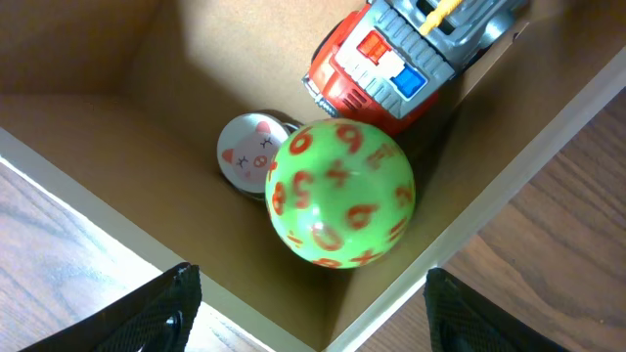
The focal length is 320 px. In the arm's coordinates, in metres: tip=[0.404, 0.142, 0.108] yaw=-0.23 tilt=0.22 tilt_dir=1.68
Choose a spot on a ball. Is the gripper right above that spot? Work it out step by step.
Ball: pixel (339, 185)
Where the gripper would land: (315, 248)
Gap right in the image ≈ 0.008 m
Gap up in the image ≈ 0.026 m
Image right, in the arm's axes = (cos(yaw), sin(yaw)) = (cos(-0.23), sin(-0.23)) = (0.974, -0.228)
Image up, in the arm's axes = (-sin(yaw), cos(yaw)) = (0.228, 0.974)
Move = gap right · image right + gap up · image up = 0.008 · (0.974, -0.228) + 0.026 · (0.228, 0.974) = (0.014, 0.024) m
New position = tip + move = (0.404, 0.142) + (0.014, 0.024) = (0.418, 0.166) m
Distance to move = √(0.014² + 0.024²) = 0.028 m
Lined up (within 0.02 m)? 0.028 ≥ 0.02, so no
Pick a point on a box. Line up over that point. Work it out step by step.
Box: pixel (131, 74)
Where the gripper would land: (315, 248)
Gap right in the image ≈ -0.125 m
Gap up in the image ≈ 0.072 m
Image right, in the arm's axes = (cos(yaw), sin(yaw)) = (cos(-0.23), sin(-0.23)) = (0.974, -0.228)
Image up, in the arm's axes = (-sin(yaw), cos(yaw)) = (0.228, 0.974)
Move = gap right · image right + gap up · image up = -0.125 · (0.974, -0.228) + 0.072 · (0.228, 0.974) = (-0.105, 0.099) m
New position = tip + move = (0.404, 0.142) + (-0.105, 0.099) = (0.299, 0.241) m
Distance to move = √((-0.105)² + 0.099²) = 0.144 m
Lined up to begin with (within 0.02 m)? 0.144 ≥ 0.02, so no
